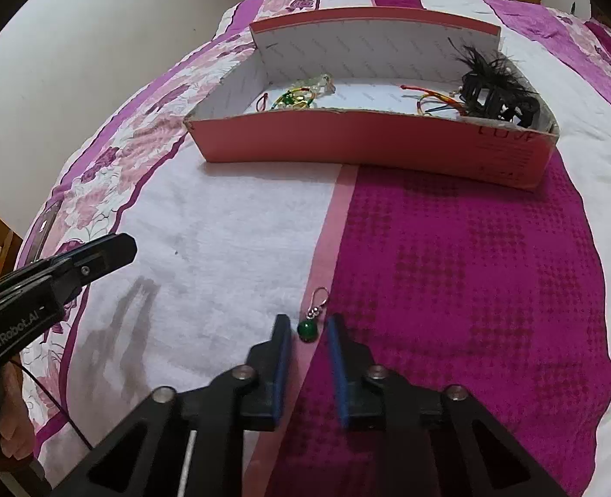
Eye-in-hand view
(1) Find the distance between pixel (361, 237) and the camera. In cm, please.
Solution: About 13.9 cm.
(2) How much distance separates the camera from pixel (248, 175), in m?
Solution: About 0.188 m.
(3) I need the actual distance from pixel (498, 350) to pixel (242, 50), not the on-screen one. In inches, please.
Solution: About 23.6 in.
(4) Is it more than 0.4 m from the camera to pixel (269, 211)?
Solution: No.
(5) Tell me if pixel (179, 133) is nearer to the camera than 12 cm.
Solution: No.
